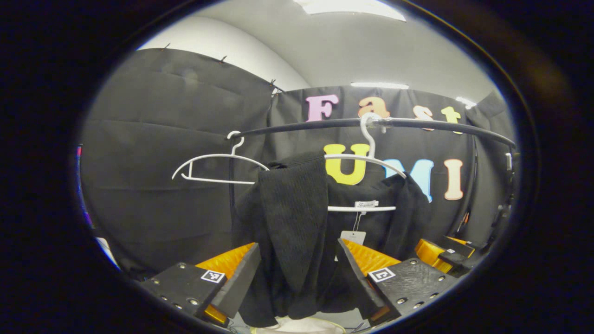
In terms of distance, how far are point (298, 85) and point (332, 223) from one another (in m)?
2.665

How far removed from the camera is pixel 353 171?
961 millimetres

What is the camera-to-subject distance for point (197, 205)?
814 mm

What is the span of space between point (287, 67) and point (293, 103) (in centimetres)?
143.5

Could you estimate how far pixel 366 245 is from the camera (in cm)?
27.1

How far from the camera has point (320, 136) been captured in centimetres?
115.2

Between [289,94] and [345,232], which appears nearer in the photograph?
[345,232]

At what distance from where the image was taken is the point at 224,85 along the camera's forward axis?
92.8 centimetres

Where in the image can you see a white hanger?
[372,158]

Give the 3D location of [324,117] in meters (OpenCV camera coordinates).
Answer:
(0.227, -0.499, 1.160)

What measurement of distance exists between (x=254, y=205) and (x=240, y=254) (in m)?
0.090

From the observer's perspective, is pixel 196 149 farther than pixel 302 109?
No

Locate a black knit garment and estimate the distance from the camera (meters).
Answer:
(292, 222), 0.158 meters

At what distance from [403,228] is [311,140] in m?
1.034

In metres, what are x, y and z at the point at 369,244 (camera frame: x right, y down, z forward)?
(0.166, 0.197, 0.270)

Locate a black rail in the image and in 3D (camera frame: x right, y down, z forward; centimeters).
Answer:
(417,124), at (22.7, -9.6, 19.7)

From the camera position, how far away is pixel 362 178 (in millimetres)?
928

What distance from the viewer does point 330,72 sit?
2.178 m

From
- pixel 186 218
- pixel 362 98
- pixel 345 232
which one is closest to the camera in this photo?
pixel 345 232

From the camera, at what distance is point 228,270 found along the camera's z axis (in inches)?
3.15
